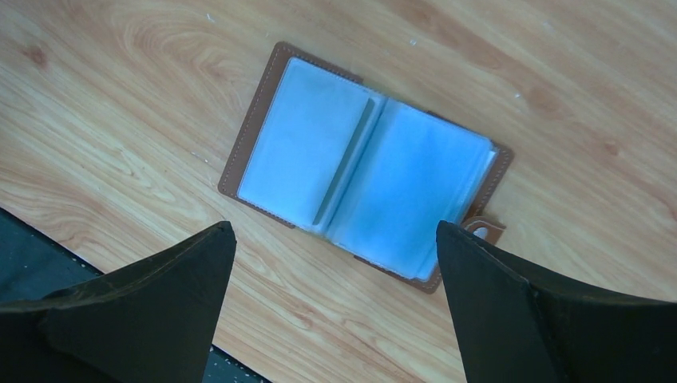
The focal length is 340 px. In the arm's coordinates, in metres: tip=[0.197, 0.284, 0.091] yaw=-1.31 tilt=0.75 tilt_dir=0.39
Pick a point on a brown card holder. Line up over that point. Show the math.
Brown card holder: pixel (285, 51)
Going straight down, the gripper lands at: (338, 205)
Gap right in the picture ≈ -0.033 m
Gap up in the picture ≈ 0.094 m
Picture right, in the arm's axes = (cos(yaw), sin(yaw)) = (cos(-1.31), sin(-1.31)) = (0.258, -0.966)
Picture up, in the arm's axes = (-sin(yaw), cos(yaw)) = (0.966, 0.258)
Move = gap right × picture right + gap up × picture up = -0.033 × (0.258, -0.966) + 0.094 × (0.966, 0.258) = (0.082, 0.056) m
New position = tip + move = (0.197, 0.284) + (0.082, 0.056) = (0.279, 0.340) m
Distance to move = √(0.082² + 0.056²) = 0.099 m
Lined up to begin with (within 0.02 m)? 0.099 ≥ 0.02, so no
